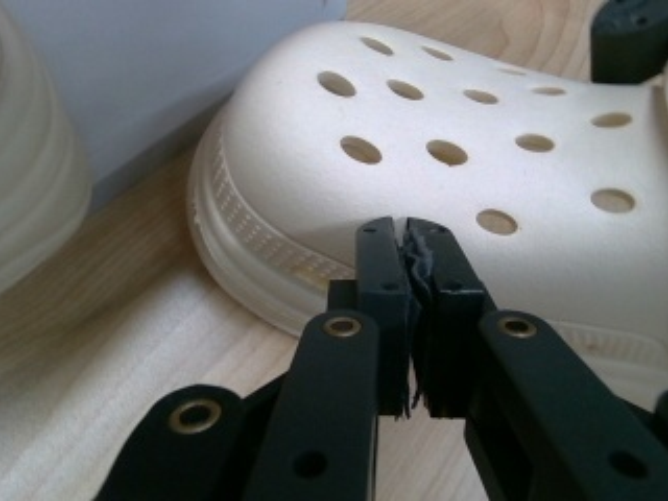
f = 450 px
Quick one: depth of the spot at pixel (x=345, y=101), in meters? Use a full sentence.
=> The spot at pixel (x=345, y=101) sits 0.106 m from the camera.
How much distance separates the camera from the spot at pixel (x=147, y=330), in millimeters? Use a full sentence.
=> The distance from the camera to the spot at pixel (x=147, y=330) is 138 mm.
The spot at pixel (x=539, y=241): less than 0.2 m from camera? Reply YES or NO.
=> YES
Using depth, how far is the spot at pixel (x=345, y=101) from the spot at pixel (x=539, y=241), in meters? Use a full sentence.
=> A straight line from the spot at pixel (x=345, y=101) to the spot at pixel (x=539, y=241) would be 0.053 m long.
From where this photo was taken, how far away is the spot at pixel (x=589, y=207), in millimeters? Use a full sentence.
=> The spot at pixel (x=589, y=207) lies at roughly 94 mm from the camera.
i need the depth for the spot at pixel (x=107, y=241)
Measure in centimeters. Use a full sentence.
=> The distance from the camera to the spot at pixel (x=107, y=241) is 14.6 cm.
